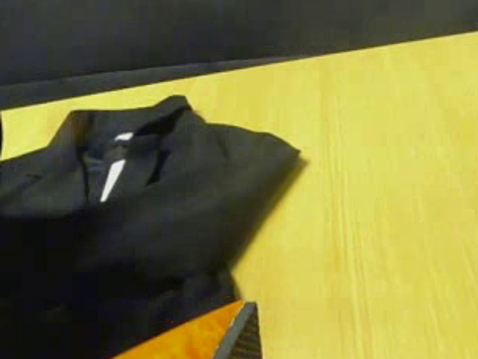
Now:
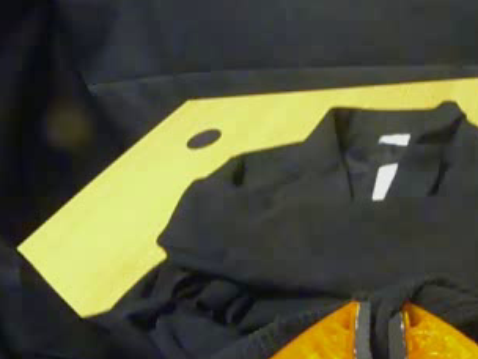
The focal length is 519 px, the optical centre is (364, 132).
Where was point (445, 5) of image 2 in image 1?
[185, 6]
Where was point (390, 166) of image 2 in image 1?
[120, 160]
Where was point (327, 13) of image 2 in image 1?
[79, 21]
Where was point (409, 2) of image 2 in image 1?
[152, 5]
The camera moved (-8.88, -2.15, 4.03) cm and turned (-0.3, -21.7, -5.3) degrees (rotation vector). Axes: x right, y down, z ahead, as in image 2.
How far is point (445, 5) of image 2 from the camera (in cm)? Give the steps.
In image 1: (185, 6)
Lens distortion: too large to triangulate
Depth ≈ 80.9 cm
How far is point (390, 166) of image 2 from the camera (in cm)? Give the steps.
In image 1: (120, 160)
Lens distortion: too large to triangulate
Depth ≈ 56.1 cm
